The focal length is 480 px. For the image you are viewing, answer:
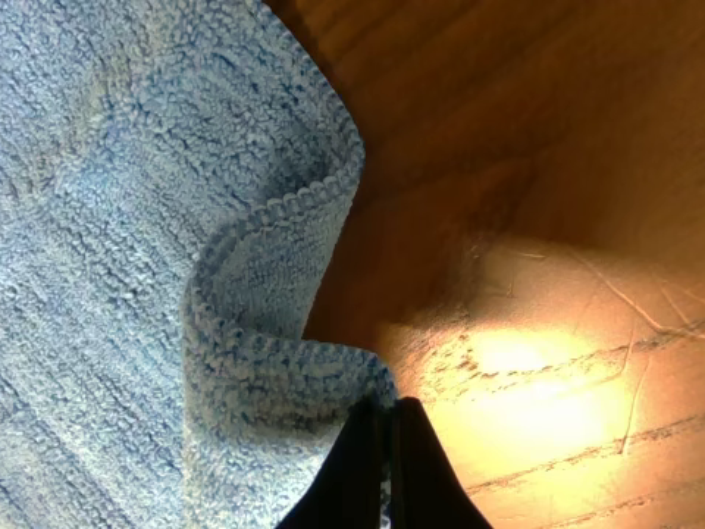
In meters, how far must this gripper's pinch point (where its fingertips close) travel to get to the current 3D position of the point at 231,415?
0.032

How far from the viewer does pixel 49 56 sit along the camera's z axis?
0.117 meters

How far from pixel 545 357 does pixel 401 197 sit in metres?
0.050

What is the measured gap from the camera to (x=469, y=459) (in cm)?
12.2

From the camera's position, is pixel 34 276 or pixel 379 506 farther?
pixel 34 276

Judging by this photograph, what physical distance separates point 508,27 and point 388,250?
2.02 inches

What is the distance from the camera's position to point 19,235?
0.457 ft

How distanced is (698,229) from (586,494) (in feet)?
0.233

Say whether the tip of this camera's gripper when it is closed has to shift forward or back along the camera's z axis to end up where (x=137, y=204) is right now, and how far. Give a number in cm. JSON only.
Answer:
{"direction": "forward", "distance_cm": 2.9}

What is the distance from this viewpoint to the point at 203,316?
3.74 inches

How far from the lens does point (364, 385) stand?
3.67 inches

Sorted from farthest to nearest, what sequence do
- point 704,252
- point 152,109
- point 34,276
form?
point 34,276 → point 152,109 → point 704,252

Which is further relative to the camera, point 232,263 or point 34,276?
point 34,276

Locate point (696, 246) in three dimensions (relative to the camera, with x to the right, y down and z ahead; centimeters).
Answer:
(6.9, -0.4, 9.0)

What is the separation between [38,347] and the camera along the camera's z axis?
0.151m

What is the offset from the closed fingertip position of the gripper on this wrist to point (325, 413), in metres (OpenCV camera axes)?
(-0.012, -0.005, 0.001)

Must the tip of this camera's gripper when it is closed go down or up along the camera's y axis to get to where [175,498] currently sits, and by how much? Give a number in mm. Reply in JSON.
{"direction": "down", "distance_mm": 42}

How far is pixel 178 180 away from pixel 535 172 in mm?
83

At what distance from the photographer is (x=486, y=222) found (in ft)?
0.330

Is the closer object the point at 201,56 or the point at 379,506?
the point at 379,506

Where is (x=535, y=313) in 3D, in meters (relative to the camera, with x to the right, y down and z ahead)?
(0.041, 0.011, 0.104)

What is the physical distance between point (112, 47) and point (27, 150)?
0.040 metres

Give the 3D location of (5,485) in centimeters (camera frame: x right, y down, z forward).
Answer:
(-12.6, 8.1, 18.2)

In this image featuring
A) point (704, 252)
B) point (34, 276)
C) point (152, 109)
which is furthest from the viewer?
point (34, 276)

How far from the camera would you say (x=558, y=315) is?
103mm

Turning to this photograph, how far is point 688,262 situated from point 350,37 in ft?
0.269

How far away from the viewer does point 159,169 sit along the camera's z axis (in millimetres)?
119
